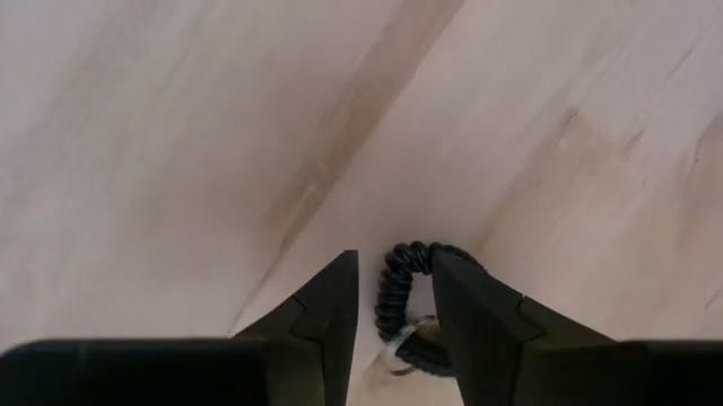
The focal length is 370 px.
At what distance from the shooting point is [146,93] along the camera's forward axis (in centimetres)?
9.3

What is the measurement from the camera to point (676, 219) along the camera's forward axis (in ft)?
0.404

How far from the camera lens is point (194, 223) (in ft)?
0.336

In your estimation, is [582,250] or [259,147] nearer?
[259,147]

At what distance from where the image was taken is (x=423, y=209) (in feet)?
0.362

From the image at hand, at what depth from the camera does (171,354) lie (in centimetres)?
3.5

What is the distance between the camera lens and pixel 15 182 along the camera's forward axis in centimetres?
9.4

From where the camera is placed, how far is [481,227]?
0.374 feet

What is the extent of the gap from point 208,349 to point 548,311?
5.9 centimetres

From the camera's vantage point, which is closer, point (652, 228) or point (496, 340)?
point (496, 340)

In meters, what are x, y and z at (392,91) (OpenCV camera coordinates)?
(0.008, -0.032, 0.101)

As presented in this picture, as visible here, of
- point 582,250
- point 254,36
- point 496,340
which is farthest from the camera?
point 582,250

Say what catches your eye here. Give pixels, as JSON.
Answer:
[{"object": "black coiled band", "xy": [398, 296]}]

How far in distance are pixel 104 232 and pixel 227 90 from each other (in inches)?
2.05

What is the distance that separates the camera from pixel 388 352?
0.392 ft

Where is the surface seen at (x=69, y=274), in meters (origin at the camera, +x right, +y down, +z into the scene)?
(-0.083, 0.019, 0.101)

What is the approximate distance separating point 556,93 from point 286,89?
7.8 centimetres

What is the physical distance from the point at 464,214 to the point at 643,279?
0.238ft
